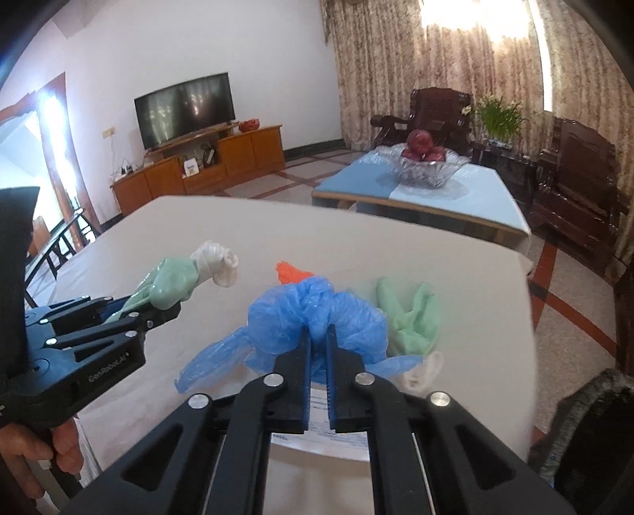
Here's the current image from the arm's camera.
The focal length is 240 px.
- the crumpled blue plastic bag at (314, 312) z distance from camera: 11.7 centimetres
- the spot at (515, 270) z distance from camera: 30.1 centimetres
- the spot at (295, 109) z distance from camera: 293.0 centimetres
- the spot at (411, 346) z distance from camera: 20.6 centimetres
- the spot at (275, 157) z distance from camera: 277.2 centimetres
- the spot at (248, 466) z distance from camera: 4.1 centimetres
- distance between the spot at (414, 181) and the crumpled blue plastic bag at (314, 312): 58.6 centimetres
- depth of the spot at (505, 366): 18.9 centimetres
